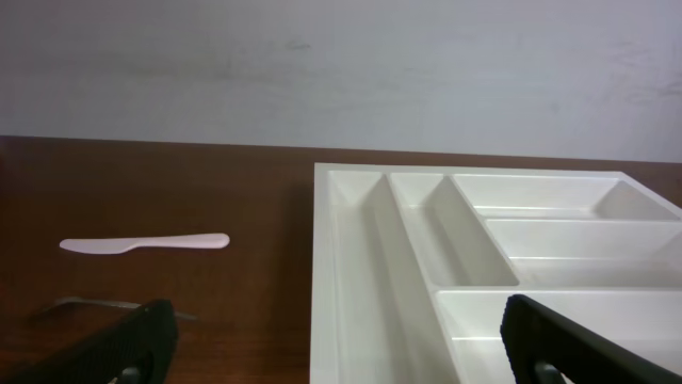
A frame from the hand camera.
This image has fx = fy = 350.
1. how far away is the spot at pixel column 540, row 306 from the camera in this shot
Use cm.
8.3 centimetres
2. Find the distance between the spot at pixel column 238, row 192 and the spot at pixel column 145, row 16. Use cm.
30.7 centimetres
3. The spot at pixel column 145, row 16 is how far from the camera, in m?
0.512 metres
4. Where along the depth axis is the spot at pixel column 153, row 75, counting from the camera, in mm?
551 millimetres
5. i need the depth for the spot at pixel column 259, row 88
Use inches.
22.4 inches
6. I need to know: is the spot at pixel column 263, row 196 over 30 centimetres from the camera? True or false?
true
